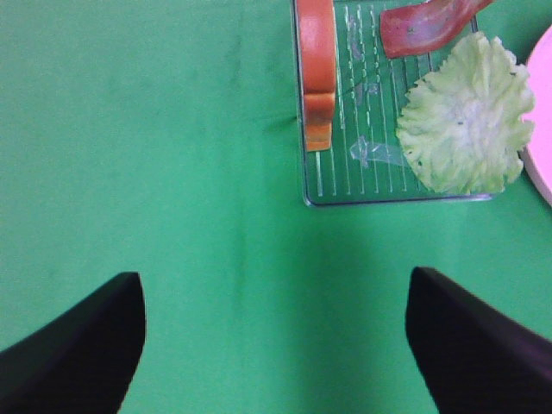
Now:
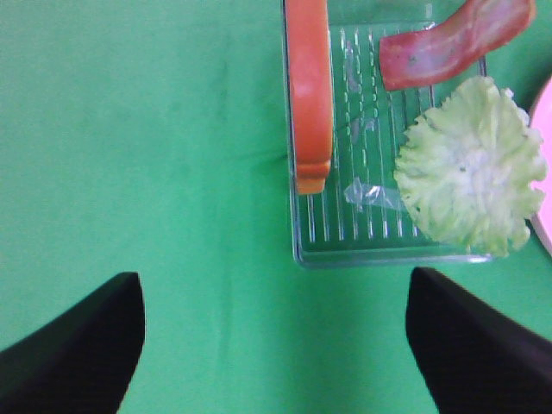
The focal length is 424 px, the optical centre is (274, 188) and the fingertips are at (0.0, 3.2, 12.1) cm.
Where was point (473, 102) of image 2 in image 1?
[467, 58]
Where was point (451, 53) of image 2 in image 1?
[446, 21]
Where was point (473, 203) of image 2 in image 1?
[471, 152]
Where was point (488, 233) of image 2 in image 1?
[485, 175]
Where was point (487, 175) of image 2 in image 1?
[482, 122]
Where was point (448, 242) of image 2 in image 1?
[449, 192]
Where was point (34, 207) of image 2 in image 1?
[63, 166]
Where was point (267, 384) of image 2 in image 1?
[279, 329]
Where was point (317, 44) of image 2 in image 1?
out of view
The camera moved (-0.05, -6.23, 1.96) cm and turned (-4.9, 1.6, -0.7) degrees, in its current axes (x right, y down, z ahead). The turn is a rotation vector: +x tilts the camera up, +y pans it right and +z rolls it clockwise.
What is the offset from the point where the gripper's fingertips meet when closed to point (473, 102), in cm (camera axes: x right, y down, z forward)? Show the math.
In image 1: (467, 58)
Lens distortion: small
Corrected for the turn = (467, 58) rotated by (4.9, -1.6, 0.7) degrees = (460, 21)
Parallax in y = 21 − 102 = -81 px
Pixels from centre = 21 − 188 = -167 px
Depth = (focal length × move down − pixels from centre × move ahead) / parallax = (424 × (-6.23) − (-167) × 1.96) / (-81) = (-2641.52 − (-327.32)) / (-81) = -2314.2 / (-81) = 28.6 cm
Right of the camera ≈ 13.2 cm
Down from the camera ≈ -5.7 cm
Offset = (right, down, depth) − fingertips = (13.2, -5.7, 28.6) − (0.0, 3.2, 12.1) = (13.2, -8.9, 16.5) cm
Would the fingertips close on that exact spot? no
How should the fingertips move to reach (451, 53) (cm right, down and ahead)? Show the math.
In image 1: (446, 21)
Lens distortion: small
Corrected for the turn = (446, 21) rotated by (4.9, -1.6, 0.7) degrees = (441, -18)
Parallax in y = -18 − 53 = -71 px
Pixels from centre = -18 − 188 = -206 px
Depth = (focal length × move down − pixels from centre × move ahead) / parallax = (424 × (-6.23) − (-206) × 1.96) / (-71) = (-2641.52 − (-403.76)) / (-71) = -2237.76 / (-71) = 31.5 cm
Right of the camera ≈ 13.0 cm
Down from the camera ≈ -9.9 cm
Offset = (right, down, depth) − fingertips = (13.0, -9.9, 31.5) − (0.0, 3.2, 12.1) = (13.0, -13.1, 19.4) cm
Would the fingertips close on that exact spot? no
